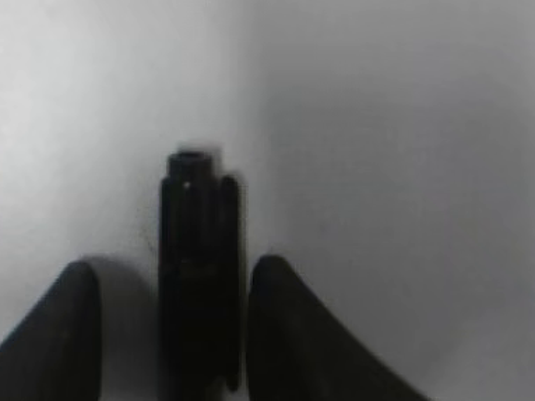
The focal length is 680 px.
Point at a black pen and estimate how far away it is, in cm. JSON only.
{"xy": [199, 201], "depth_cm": 10.7}
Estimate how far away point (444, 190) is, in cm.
11.8
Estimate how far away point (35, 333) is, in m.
0.092
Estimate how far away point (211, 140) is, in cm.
11.4
